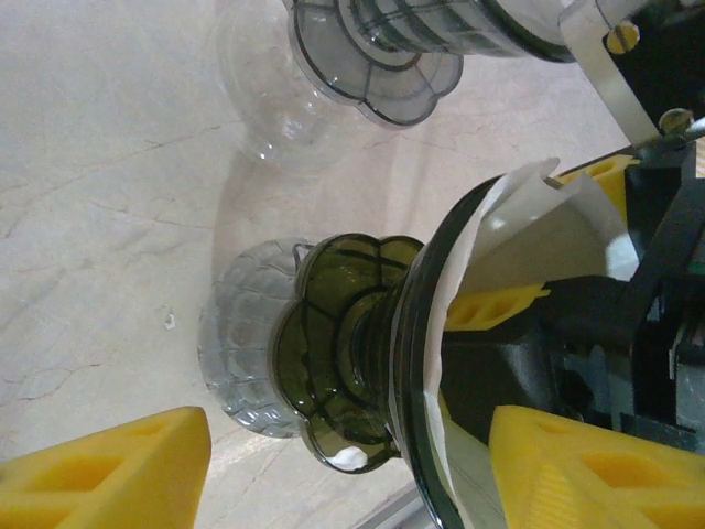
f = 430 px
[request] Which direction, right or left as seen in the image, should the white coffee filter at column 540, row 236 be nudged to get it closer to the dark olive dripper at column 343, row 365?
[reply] Left
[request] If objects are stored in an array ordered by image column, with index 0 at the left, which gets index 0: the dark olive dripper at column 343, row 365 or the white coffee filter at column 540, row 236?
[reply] The dark olive dripper
